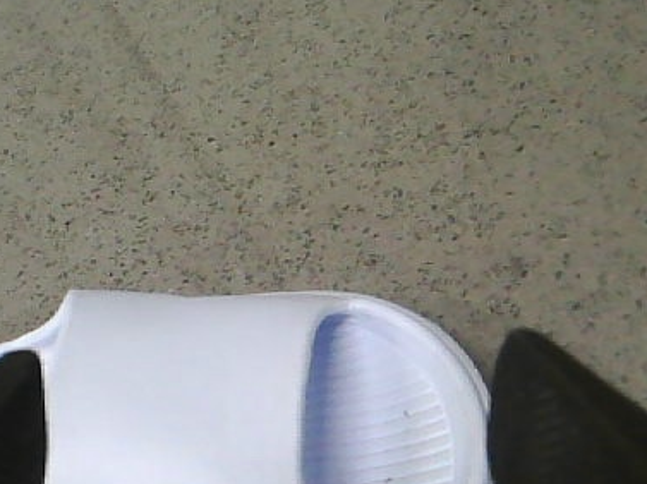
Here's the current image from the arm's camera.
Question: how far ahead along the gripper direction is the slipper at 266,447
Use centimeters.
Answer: 8.1 cm

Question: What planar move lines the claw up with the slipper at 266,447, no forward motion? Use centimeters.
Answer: left: 0.1 cm, down: 7.2 cm

